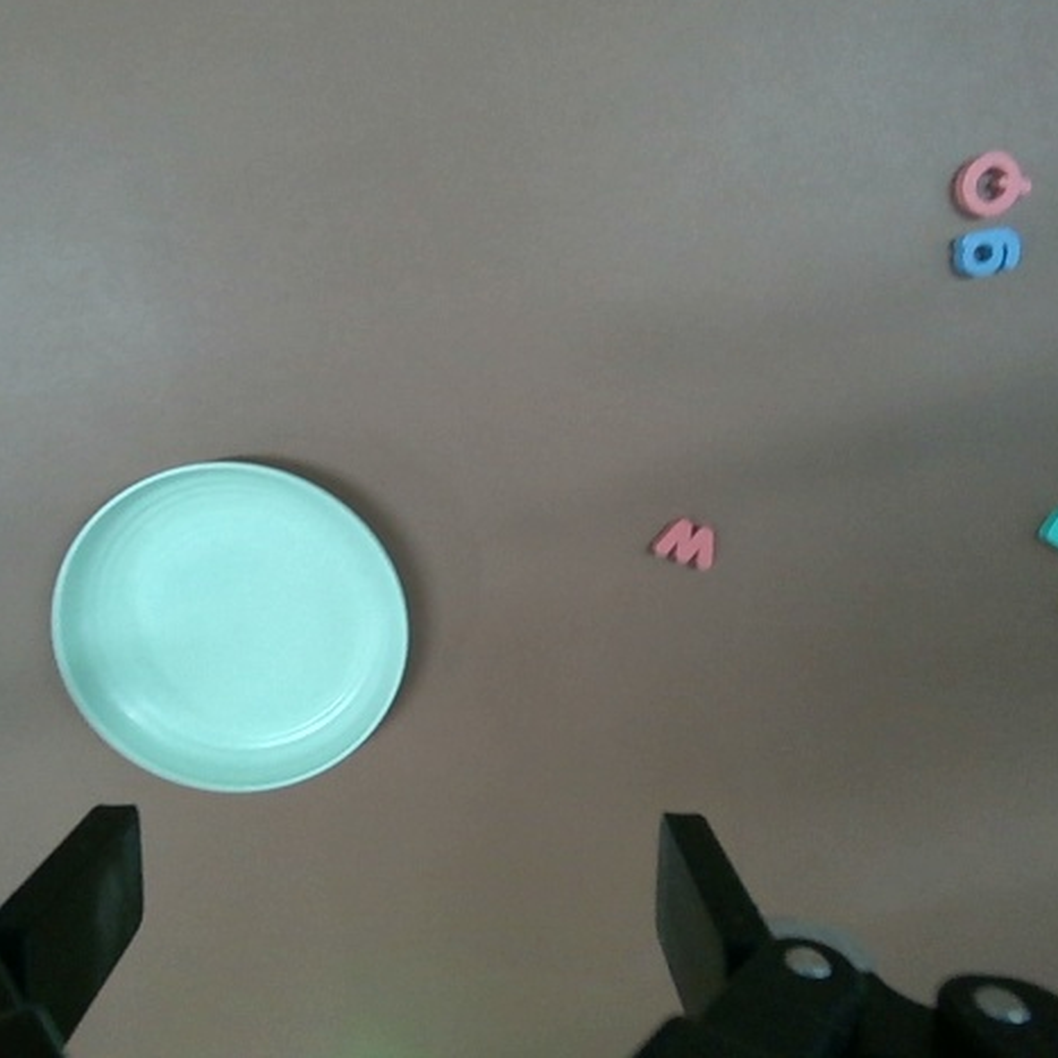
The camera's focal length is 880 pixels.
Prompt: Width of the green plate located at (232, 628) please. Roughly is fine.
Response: ~0.20 metres.

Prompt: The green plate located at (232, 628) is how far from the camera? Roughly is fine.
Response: ~0.52 metres.

